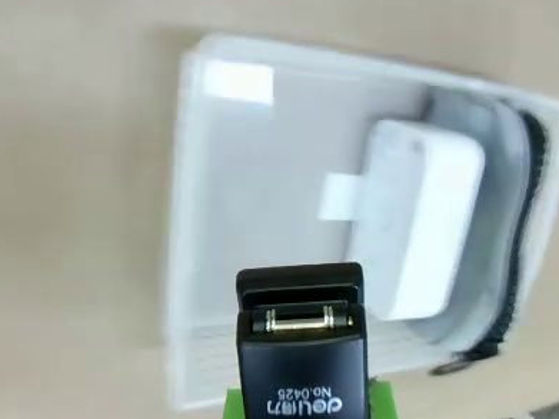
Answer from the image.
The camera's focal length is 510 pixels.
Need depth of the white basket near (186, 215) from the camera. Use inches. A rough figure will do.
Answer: 13 inches
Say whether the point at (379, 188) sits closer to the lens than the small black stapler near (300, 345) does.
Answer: no
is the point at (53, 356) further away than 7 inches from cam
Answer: yes
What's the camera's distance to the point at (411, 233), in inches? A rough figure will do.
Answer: 13 inches
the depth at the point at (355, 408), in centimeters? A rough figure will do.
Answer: 11 centimeters
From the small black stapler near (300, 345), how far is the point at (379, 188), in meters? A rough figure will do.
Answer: 0.27 meters
